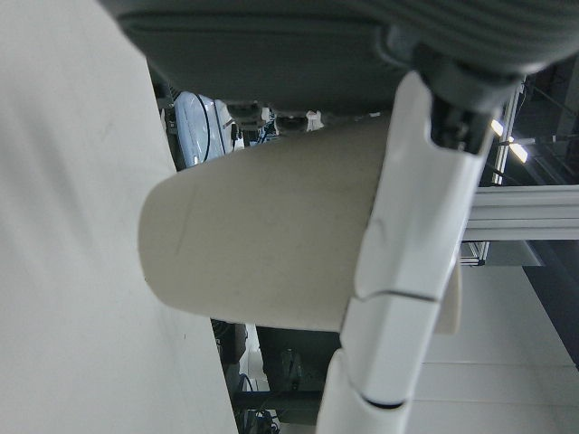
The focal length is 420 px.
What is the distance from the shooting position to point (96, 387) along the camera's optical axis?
1.227ft

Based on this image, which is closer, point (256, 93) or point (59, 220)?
point (256, 93)

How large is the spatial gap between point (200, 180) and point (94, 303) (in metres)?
0.293

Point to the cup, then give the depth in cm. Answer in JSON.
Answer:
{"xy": [261, 245], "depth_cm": 11.8}

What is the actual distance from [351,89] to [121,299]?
39.3 centimetres

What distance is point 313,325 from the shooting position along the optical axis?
12.1cm

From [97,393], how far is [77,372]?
40mm

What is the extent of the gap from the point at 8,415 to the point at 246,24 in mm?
319

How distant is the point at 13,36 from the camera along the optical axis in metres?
0.286

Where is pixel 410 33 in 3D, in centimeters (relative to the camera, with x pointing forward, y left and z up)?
(6.7, -1.9, 2.9)

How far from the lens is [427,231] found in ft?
0.262

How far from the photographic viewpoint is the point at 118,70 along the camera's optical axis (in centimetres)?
42.0

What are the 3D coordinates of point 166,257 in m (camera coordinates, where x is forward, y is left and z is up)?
(0.135, 0.040, -0.014)

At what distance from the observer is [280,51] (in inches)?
3.03

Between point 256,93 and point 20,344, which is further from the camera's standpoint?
point 20,344

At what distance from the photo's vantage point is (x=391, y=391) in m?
0.093

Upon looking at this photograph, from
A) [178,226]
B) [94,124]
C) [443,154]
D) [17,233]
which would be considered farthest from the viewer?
[94,124]

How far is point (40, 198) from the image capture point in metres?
0.309
